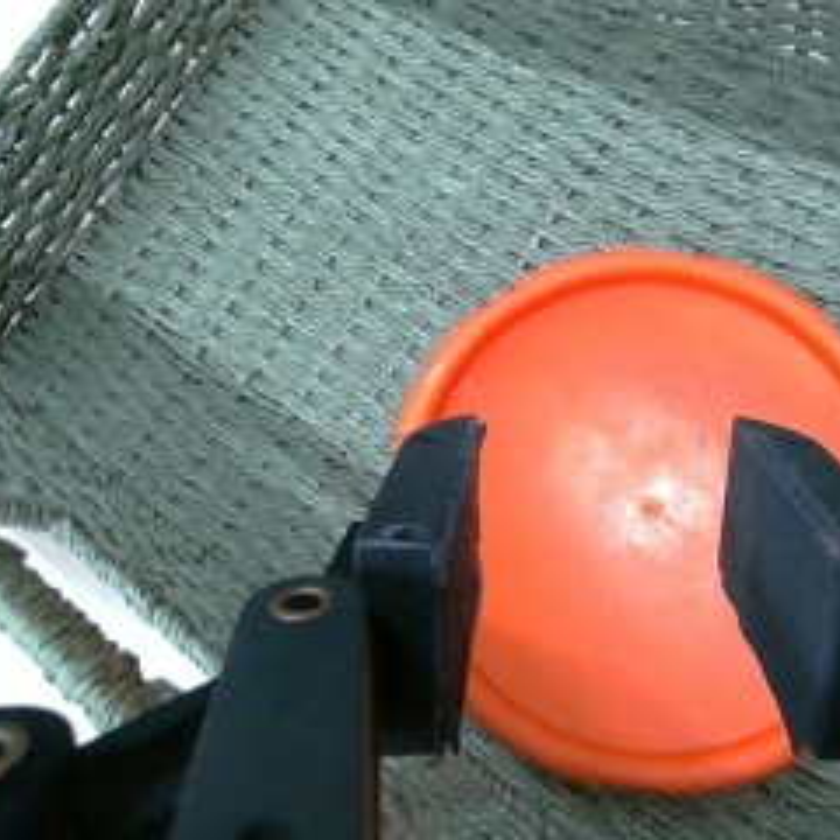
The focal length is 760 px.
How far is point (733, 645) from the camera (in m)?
0.209
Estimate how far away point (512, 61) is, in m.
0.298
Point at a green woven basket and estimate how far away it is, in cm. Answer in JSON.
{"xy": [138, 271], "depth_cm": 31.9}
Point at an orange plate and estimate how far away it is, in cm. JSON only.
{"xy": [645, 344], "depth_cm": 23.5}
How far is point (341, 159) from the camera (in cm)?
30.8
